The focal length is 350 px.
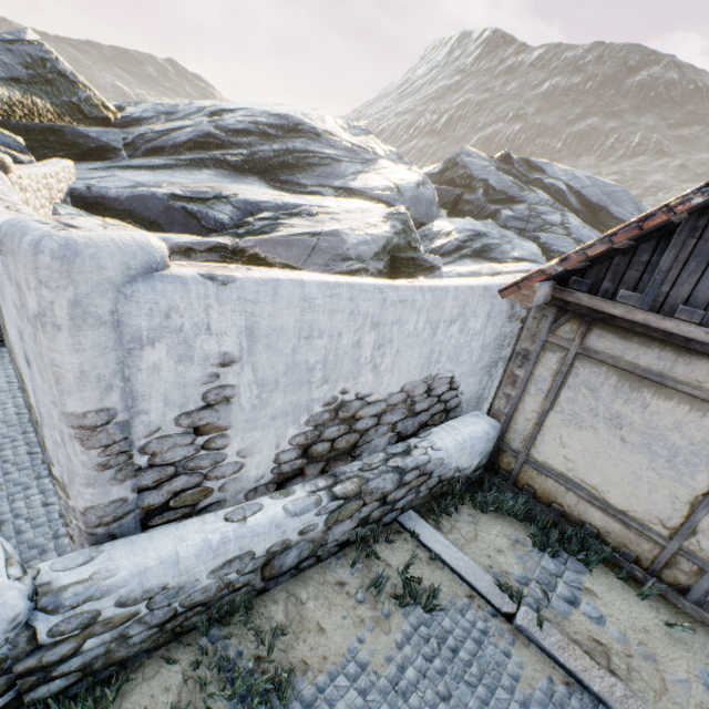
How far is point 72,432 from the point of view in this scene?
228 centimetres

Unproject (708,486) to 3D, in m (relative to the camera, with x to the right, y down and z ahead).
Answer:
(3.80, 1.42, 3.81)

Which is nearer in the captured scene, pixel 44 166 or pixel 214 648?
pixel 214 648

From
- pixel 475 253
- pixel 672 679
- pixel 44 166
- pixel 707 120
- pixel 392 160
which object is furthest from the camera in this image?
pixel 707 120

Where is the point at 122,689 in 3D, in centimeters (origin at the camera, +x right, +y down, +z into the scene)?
(-178, 257, 272)

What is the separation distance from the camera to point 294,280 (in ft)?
9.31

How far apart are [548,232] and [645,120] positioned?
83525mm

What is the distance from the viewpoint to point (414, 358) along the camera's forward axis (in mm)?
4133

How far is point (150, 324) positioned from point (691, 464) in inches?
214

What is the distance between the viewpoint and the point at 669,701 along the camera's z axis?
3279 millimetres

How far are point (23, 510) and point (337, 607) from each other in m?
3.53

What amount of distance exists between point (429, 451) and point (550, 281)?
97.1 inches

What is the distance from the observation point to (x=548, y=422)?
482 cm

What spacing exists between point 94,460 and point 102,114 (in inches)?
717

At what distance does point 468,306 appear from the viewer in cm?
430

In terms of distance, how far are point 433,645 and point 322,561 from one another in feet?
4.33

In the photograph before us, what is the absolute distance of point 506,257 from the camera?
46.4ft

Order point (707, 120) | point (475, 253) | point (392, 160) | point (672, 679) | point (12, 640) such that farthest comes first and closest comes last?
point (707, 120)
point (392, 160)
point (475, 253)
point (672, 679)
point (12, 640)

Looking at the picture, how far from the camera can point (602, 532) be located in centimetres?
462

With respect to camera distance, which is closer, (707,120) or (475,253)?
(475,253)

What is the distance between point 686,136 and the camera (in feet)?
225

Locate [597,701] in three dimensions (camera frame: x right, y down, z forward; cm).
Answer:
(218, 312, 318)
